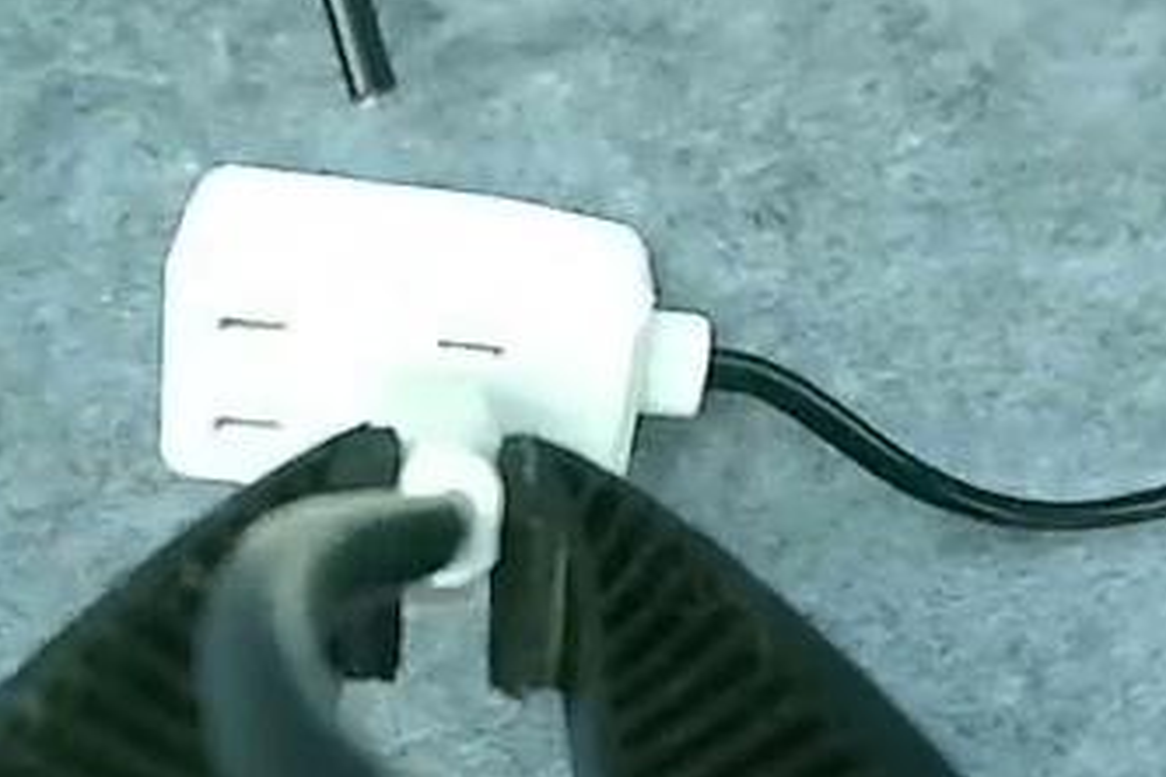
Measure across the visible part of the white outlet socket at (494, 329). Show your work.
Actual span: about 5.7 cm
Edge pixels: (162, 322), (708, 334)
Span in pixels = sqrt((708 - 162)^2 + (334 - 322)^2) = 546 px
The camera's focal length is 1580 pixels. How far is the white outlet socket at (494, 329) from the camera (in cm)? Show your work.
Depth = focal length * actual span / span in pixels = 1580 * 5.7 / 546 = 16.5 cm
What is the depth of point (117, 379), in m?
0.181
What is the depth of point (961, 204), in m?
0.171
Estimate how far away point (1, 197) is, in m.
0.170
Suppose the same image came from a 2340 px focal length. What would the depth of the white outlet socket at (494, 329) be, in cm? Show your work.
Depth = focal length * actual span / span in pixels = 2340 * 5.7 / 546 = 24.4 cm
